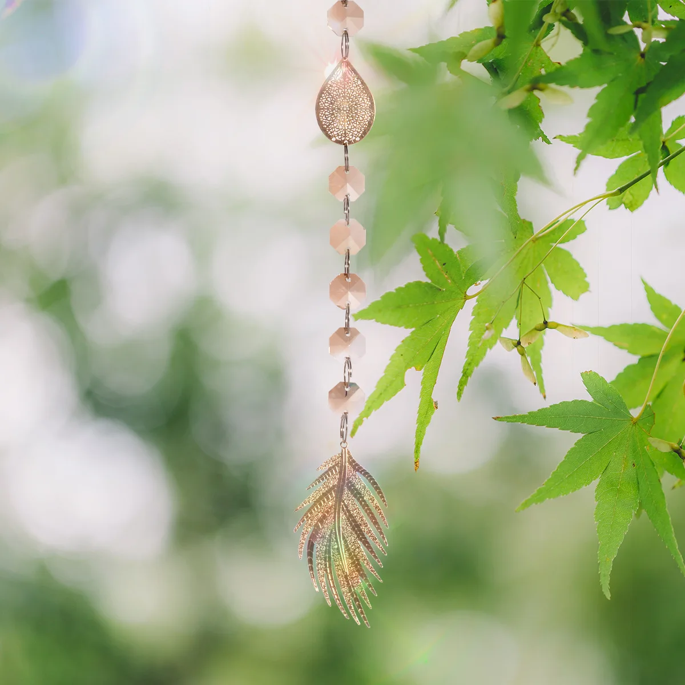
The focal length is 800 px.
<question>Quick one: is the metal feather pendant at [343, 534] under 80mm wide? (yes/no)</question>
<answer>yes</answer>
<question>Which would need a longer box to fit in, the green maple leaf at [424, 322] or the teardrop charm with lace pattern? Tell me briefly.</question>
<answer>Going with the green maple leaf.</answer>
<question>Is the breadth of the teardrop charm with lace pattern smaller than 40mm? (yes/no)</question>
<answer>yes</answer>
<question>length the metal feather pendant at [343, 534] please
Measure in mm. Tell me briefly.</question>
<answer>68mm, roughly.</answer>
<question>Figure out whether the green maple leaf at [424, 322] or the metal feather pendant at [343, 534] is nearer the camera. Tell me briefly.</question>
<answer>The green maple leaf, by the look of it.</answer>
